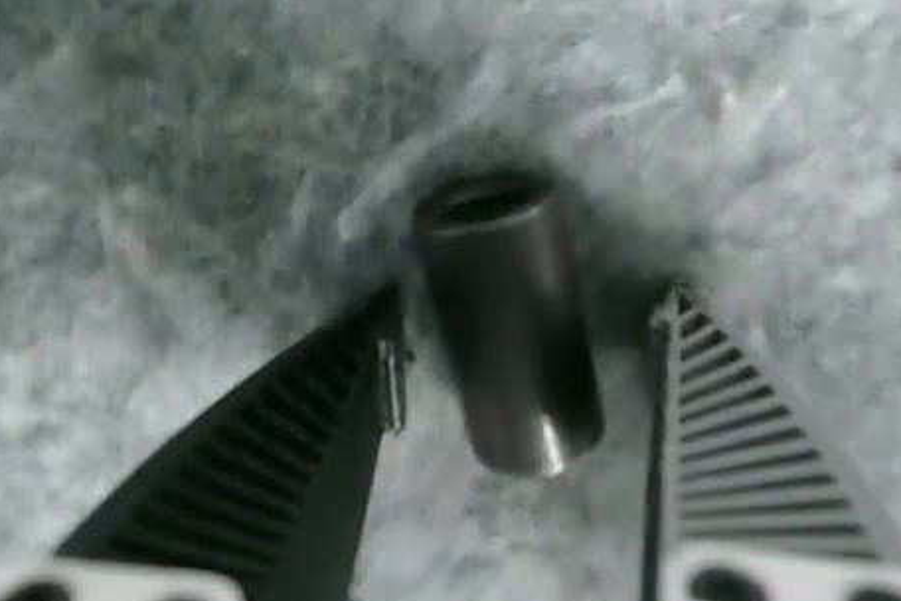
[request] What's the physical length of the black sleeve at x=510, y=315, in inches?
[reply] 1.4 inches
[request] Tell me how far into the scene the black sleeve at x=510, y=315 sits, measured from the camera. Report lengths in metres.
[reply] 0.101 metres
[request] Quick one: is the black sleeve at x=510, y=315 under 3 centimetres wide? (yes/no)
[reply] Yes
